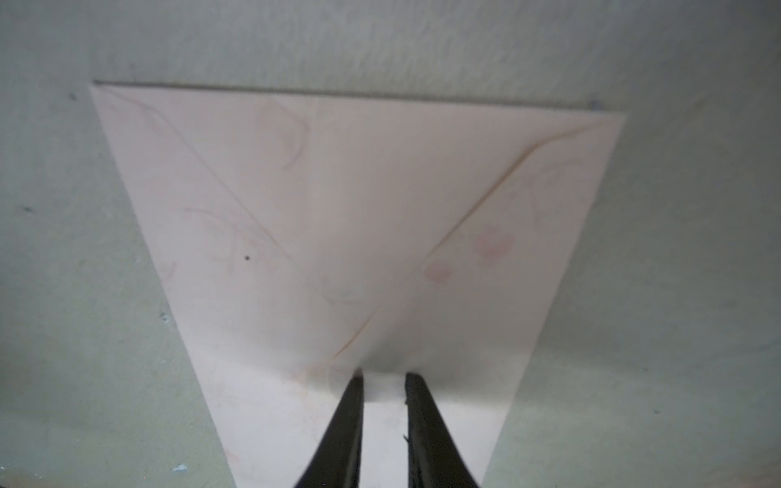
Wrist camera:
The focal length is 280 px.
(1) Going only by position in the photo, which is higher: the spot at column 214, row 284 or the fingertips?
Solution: the spot at column 214, row 284
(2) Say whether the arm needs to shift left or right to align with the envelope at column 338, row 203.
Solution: left
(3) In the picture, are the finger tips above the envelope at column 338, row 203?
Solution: no
